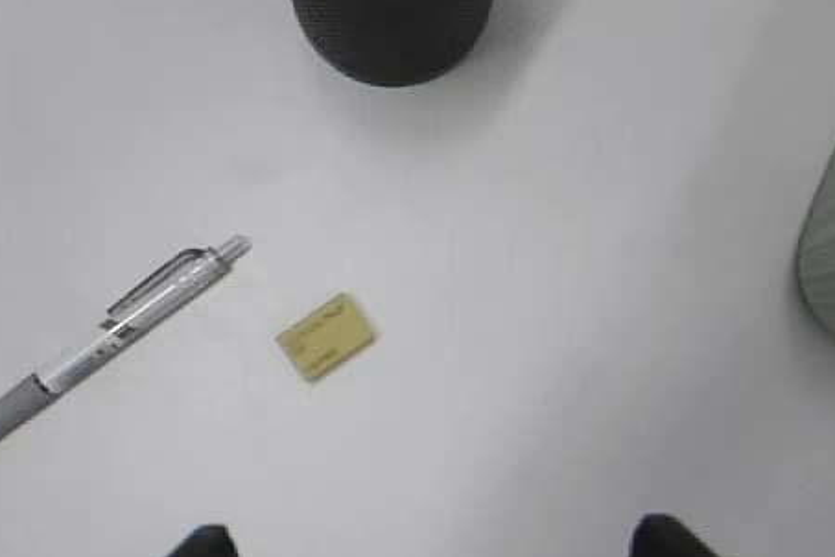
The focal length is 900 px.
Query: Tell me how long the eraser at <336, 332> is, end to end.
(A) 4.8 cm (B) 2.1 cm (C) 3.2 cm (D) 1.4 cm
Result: (C) 3.2 cm
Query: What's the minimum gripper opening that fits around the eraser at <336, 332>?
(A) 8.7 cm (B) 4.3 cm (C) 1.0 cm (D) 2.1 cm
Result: (D) 2.1 cm
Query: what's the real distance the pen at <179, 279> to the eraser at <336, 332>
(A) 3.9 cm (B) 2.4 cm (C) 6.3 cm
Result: (C) 6.3 cm
